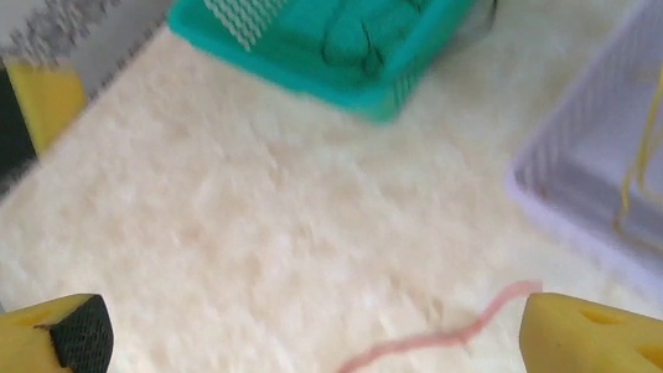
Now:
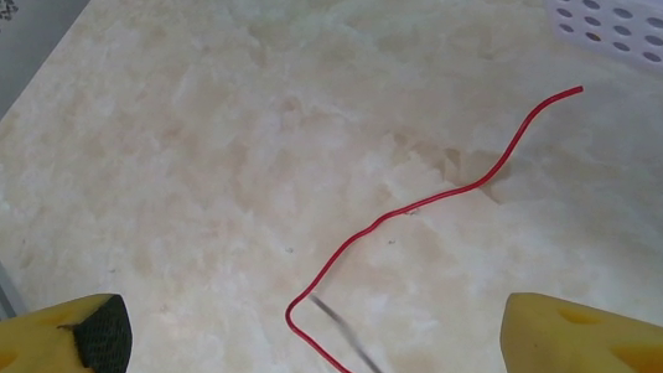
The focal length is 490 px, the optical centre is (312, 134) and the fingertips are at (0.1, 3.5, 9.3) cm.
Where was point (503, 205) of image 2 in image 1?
[474, 357]
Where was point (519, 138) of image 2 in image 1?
[493, 307]
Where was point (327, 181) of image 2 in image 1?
[331, 308]
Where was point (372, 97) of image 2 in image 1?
[373, 238]
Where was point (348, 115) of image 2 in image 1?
[352, 251]
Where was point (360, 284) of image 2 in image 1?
out of view
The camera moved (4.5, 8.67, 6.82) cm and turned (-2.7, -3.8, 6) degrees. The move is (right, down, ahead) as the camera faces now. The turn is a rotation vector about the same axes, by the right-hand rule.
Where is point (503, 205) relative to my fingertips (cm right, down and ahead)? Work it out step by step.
Same point in image 1: (474, 357)
Lens distortion: small
With the camera's turn undone = (474, 357) rotated by (2.7, 3.8, -6) degrees = (529, 315)
Disparity in y = 315 - 205 = 110 px
Pixels from centre = 315 - 134 = 181 px
Depth = (focal length × move down - pixels from centre × move ahead) / disparity = (490 × 8.67 - 181 × 6.82) / 110 = (4248.3 - 1234.42) / 110 = 3013.88 / 110 = 27.4 cm
Right of the camera = (x - centre x) × depth / focal length = (503 - 312) × 27.4 / 490 = 10.7 cm
Down from the camera = (y - centre y) × depth / focal length = (205 - 134) × 27.4 / 490 = 4.0 cm
Offset = (right, down, depth) - fingertips = (10.7, 4.0, 27.4) - (0.1, 3.5, 9.3) = (10.6, 0.5, 18.1) cm
Between the fingers? no
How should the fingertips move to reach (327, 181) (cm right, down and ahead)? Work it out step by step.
Same point in image 1: (331, 308)
Lens distortion: small
With the camera's turn undone = (331, 308) rotated by (2.7, 3.8, -6) degrees = (380, 279)
Disparity in y = 279 - 181 = 98 px
Pixels from centre = 279 - 134 = 145 px
Depth = (focal length × move down - pixels from centre × move ahead) / disparity = (490 × 8.67 - 145 × 6.82) / 98 = (4248.3 - 988.9) / 98 = 3259.4 / 98 = 33.3 cm
Right of the camera = (x - centre x) × depth / focal length = (327 - 312) × 33.3 / 490 = 1.0 cm
Down from the camera = (y - centre y) × depth / focal length = (181 - 134) × 33.3 / 490 = 3.2 cm
Offset = (right, down, depth) - fingertips = (1.0, 3.2, 33.3) - (0.1, 3.5, 9.3) = (0.9, -0.3, 24.0) cm
Between the fingers? no
